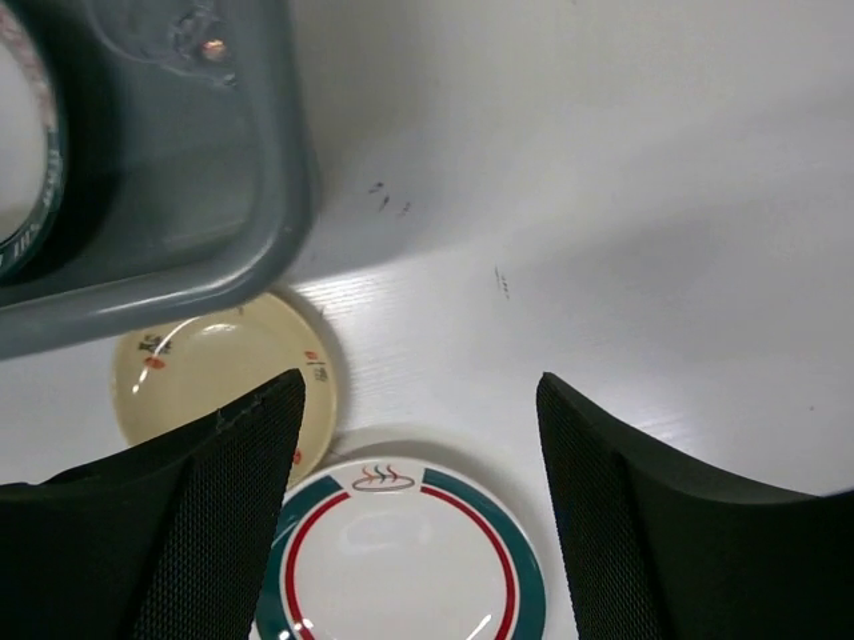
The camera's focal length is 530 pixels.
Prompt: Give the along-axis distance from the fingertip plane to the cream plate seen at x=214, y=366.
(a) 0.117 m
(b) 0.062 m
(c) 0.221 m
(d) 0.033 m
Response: a

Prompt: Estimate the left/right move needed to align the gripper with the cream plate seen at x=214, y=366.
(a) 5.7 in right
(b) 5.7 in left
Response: b

